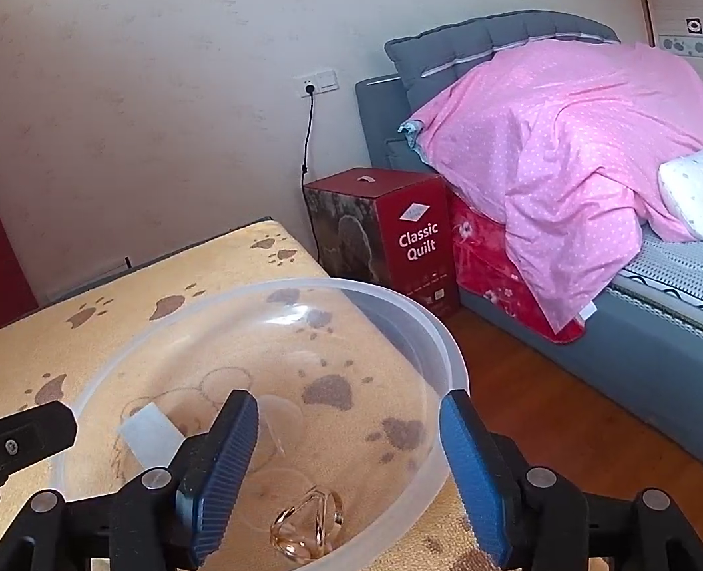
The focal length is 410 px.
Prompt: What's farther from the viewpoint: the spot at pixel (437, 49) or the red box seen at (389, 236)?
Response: the spot at pixel (437, 49)

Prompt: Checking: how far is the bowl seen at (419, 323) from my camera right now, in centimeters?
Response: about 22.4 cm

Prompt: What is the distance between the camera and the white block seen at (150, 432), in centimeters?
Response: about 20.2 cm

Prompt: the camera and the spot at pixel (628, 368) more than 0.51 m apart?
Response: yes

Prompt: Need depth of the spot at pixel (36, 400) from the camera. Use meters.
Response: about 0.269 m

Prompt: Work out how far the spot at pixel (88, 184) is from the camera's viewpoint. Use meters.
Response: about 1.314 m

